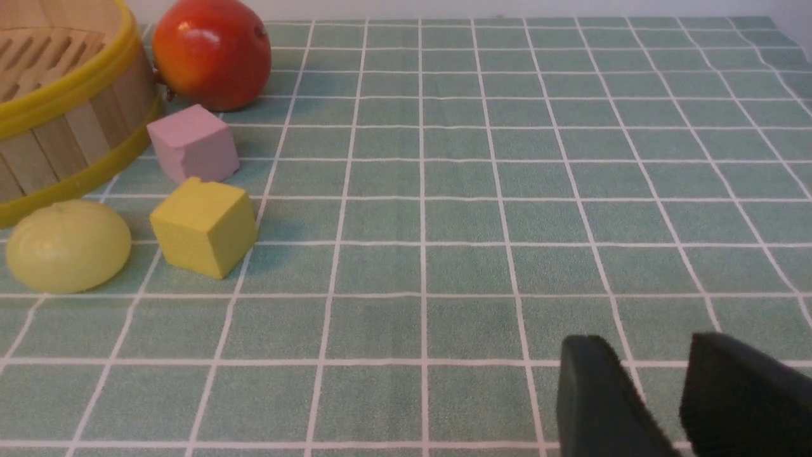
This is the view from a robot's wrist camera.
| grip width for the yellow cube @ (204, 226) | 54 mm |
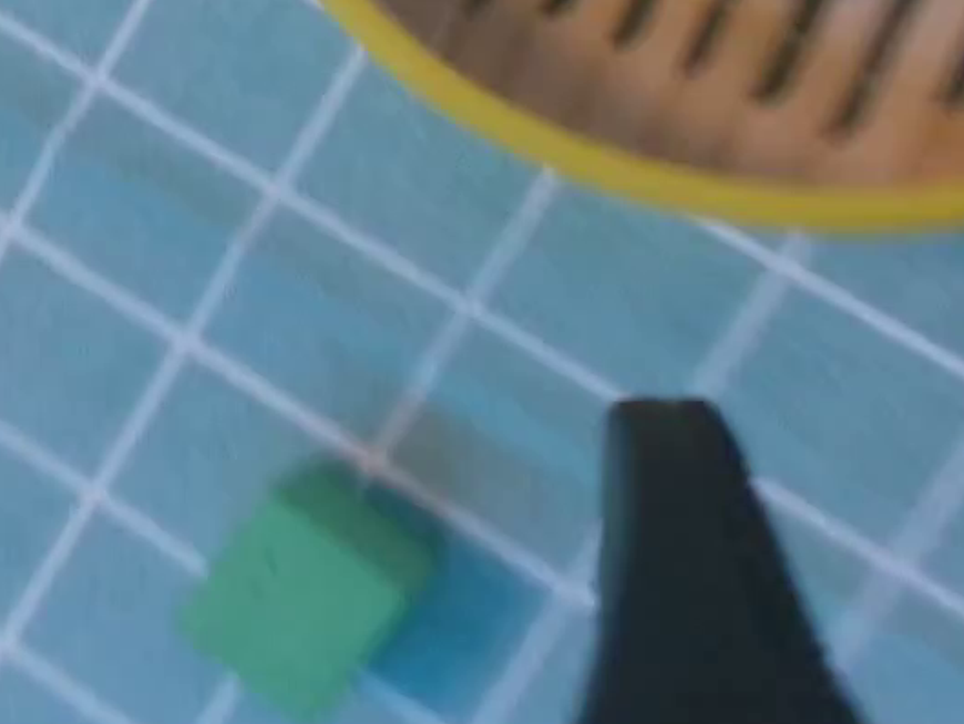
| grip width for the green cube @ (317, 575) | 34 mm |
